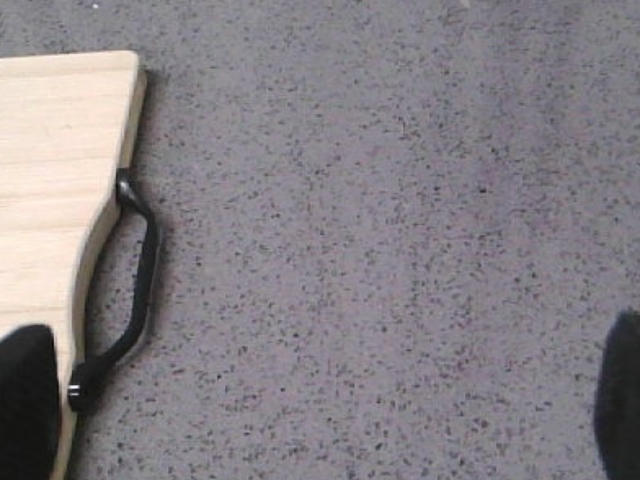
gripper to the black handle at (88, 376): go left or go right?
Left
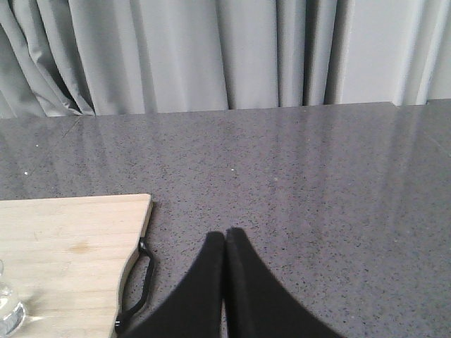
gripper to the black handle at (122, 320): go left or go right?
Left
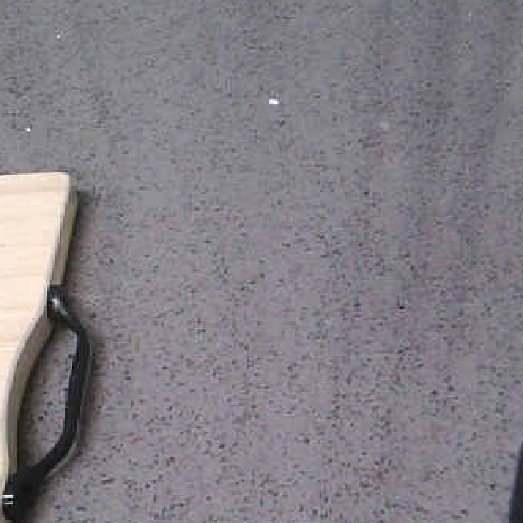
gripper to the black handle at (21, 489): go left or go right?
Left
